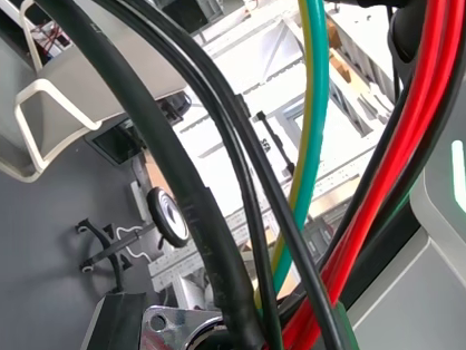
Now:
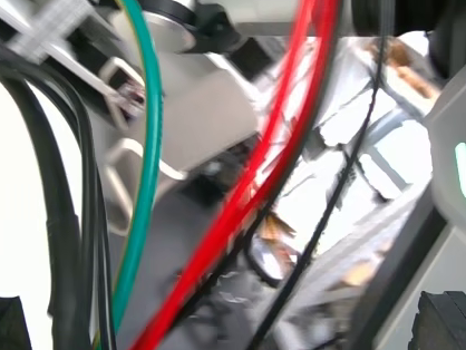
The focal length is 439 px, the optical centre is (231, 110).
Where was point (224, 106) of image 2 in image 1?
[153, 59]
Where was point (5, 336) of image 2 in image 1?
on the gripper
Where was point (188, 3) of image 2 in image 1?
out of view
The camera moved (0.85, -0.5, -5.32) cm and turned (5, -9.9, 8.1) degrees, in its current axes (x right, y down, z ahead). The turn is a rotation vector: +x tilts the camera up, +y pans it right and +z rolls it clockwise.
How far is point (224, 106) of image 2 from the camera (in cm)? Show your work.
Match in image 1: (153, 59)
Lens distortion: small
Without the rotation = (153, 59) rotated by (-5, 9.9, -8.1) degrees = (226, 104)
Parallax in x = 226 - 224 = 2 px, too small to triangulate
Depth ≈ 158.5 cm
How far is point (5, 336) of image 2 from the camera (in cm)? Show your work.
Match in image 1: it moves with the camera, so can't triangulate
Depth ≈ 8.7 cm
